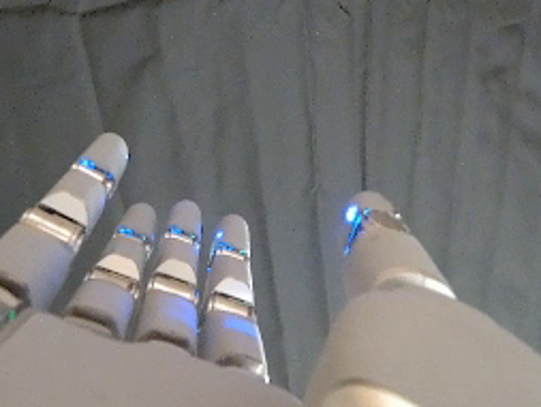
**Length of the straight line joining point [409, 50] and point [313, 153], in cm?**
20.3 centimetres.

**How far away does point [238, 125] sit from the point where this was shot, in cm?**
67.9 centimetres.

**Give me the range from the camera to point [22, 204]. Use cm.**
61.9 centimetres.

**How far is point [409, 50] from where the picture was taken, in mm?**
735 millimetres.

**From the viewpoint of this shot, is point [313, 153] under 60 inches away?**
Yes.

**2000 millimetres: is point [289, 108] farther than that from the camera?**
No.

